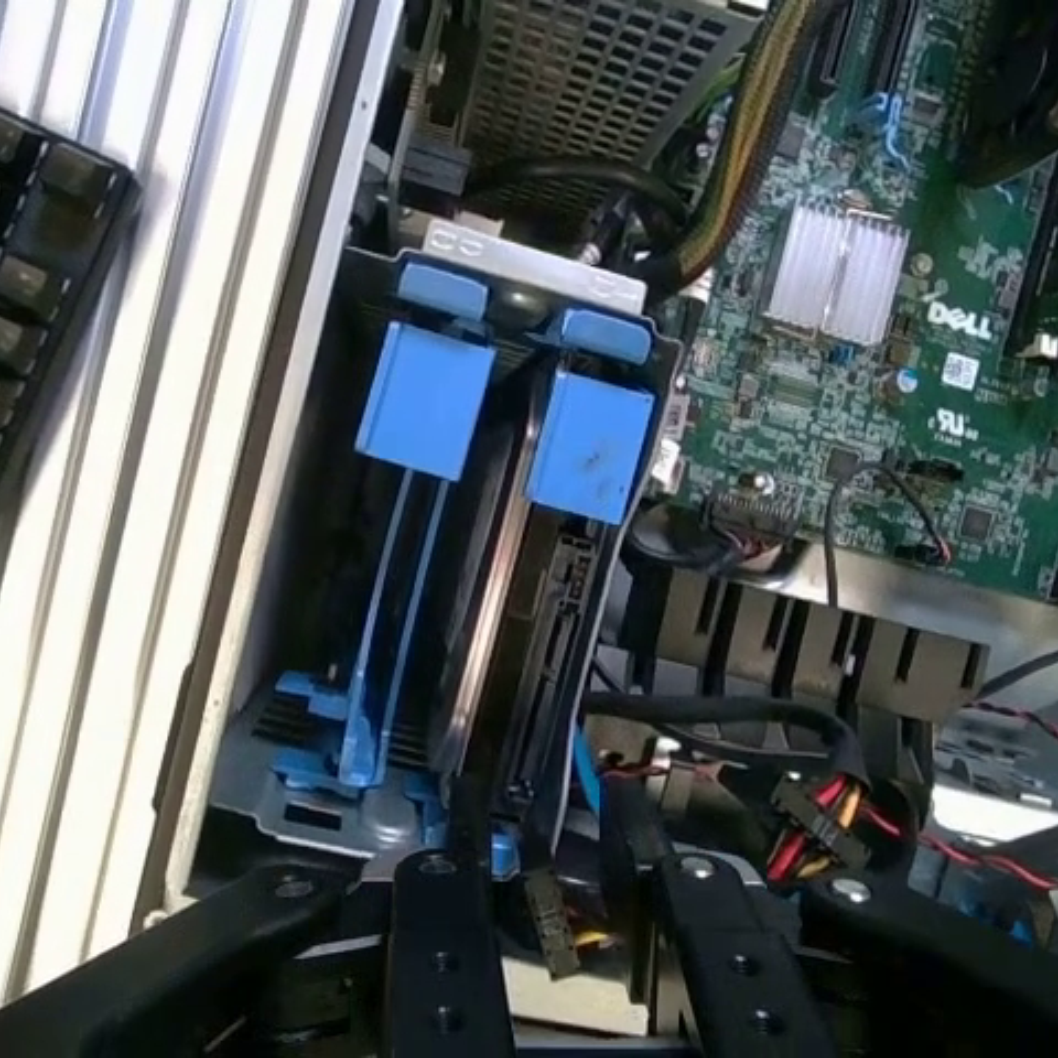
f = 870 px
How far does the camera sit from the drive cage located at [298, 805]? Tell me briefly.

0.187m, roughly.

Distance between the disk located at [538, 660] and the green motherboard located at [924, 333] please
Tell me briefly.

Roughly 0.231m.

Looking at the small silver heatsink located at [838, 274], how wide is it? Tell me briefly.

Somewhere near 0.043m.

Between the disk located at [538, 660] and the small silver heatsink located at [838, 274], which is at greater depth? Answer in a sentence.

The small silver heatsink is the more distant one.

